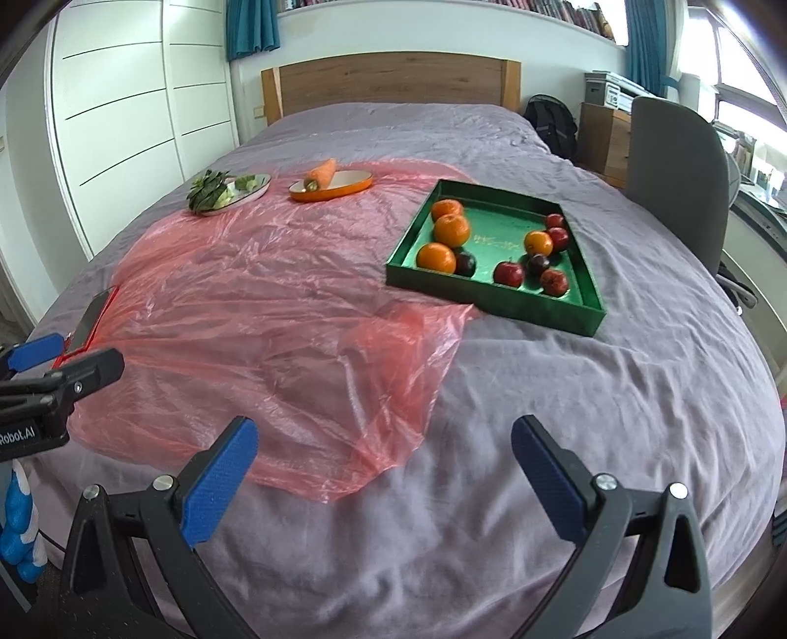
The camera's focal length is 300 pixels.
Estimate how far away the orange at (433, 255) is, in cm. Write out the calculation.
Real span ≈ 3.9 cm
Edges: (417, 252), (455, 261)
Apparent span = sqrt((455 - 417)^2 + (261 - 252)^2) = 39 px
Distance from the camera = focal length * real span / apparent span = 300 * 3.9 / 39 = 30.0 cm
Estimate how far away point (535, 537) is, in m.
0.129
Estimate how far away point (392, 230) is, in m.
0.382
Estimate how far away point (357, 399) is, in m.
0.199
